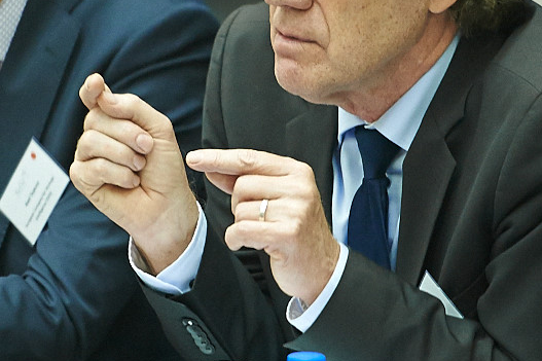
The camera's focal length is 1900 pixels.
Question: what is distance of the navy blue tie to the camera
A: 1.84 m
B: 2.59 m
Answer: A

